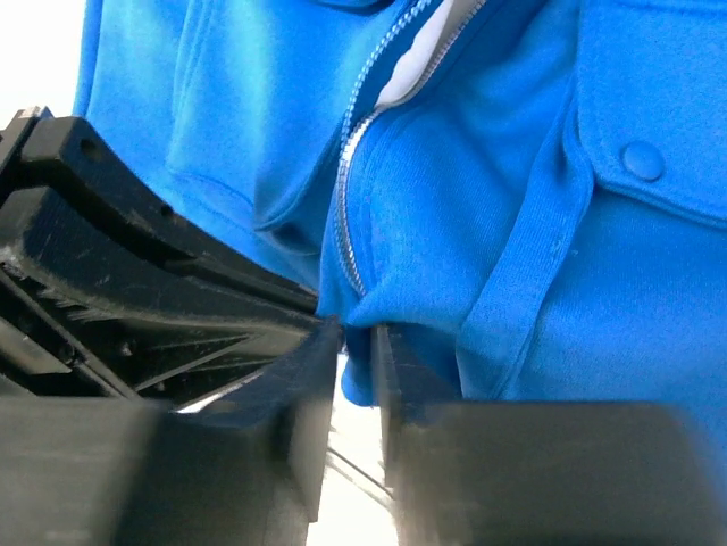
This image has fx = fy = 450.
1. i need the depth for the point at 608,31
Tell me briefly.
Looks like 157mm.
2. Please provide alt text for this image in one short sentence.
A close view from a gripper-mounted camera of a blue zippered garment beside a black mechanical gripper.
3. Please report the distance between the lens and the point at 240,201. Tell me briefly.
Depth: 253mm.
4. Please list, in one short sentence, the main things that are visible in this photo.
The photo shows a blue garment with a zipper and a button, a black mechanical gripper at the left, and two blurred dark gripper jaws at the bottom, against a pale background.
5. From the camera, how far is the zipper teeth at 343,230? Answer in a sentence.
It's 153mm away.
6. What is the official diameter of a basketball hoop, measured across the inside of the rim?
18 inches (about 45.7 cm)
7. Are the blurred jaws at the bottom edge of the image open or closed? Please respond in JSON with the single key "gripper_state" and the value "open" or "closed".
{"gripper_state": "open"}
